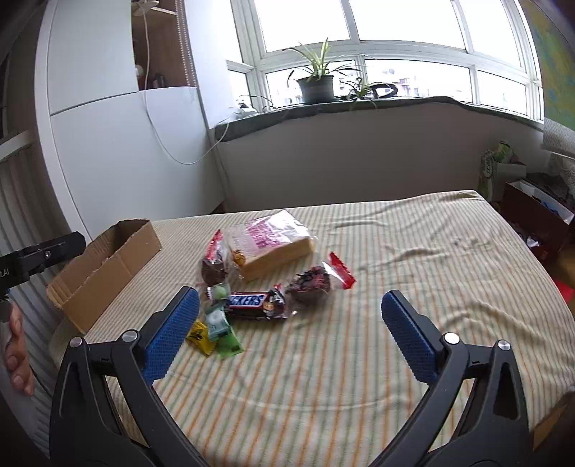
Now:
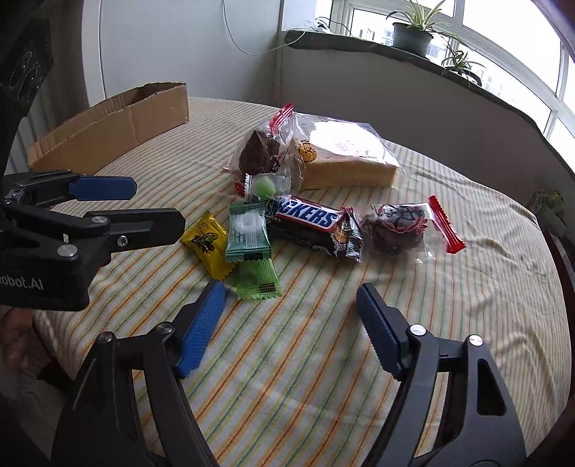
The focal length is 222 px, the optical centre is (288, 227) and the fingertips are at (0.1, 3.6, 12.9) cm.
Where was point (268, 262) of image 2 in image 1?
[232, 335]
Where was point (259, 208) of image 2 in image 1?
[220, 306]
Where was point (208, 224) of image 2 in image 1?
[196, 324]
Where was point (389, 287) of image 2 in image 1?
[310, 326]
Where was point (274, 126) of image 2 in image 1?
[211, 254]
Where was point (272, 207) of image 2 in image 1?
[226, 303]
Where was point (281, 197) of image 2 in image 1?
[229, 296]
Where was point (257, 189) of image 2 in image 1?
[215, 295]
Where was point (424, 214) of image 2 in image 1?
[321, 271]
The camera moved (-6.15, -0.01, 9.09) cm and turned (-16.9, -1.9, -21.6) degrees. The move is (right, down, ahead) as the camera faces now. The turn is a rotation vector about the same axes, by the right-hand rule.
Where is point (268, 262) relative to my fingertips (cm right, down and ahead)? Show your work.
Match in image 1: (232, 335)
Lens distortion: too large to triangulate
Estimated depth: about 12.8 cm
Right of the camera = (x - centre x) * depth / focal length = (268 - 288) * 12.8 / 222 = -1.2 cm
Down from the camera = (y - centre y) * depth / focal length = (262 - 227) * 12.8 / 222 = 2.0 cm
From the fingertips = (right, down, depth) - fingertips = (-1.2, 2.0, 12.8) - (0.1, 3.6, 12.9) = (-1.3, -1.6, -0.1) cm
Between the fingers? maybe
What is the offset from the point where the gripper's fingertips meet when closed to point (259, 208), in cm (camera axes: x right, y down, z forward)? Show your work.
Match in image 1: (220, 306)
Lens distortion: too large to triangulate
Estimated depth: about 14.5 cm
Right of the camera = (x - centre x) * depth / focal length = (259 - 288) * 14.5 / 222 = -1.9 cm
Down from the camera = (y - centre y) * depth / focal length = (208 - 227) * 14.5 / 222 = -1.2 cm
From the fingertips = (right, down, depth) - fingertips = (-1.9, -1.2, 14.5) - (0.1, 3.6, 12.9) = (-2.0, -4.8, 1.6) cm
Between the fingers? no
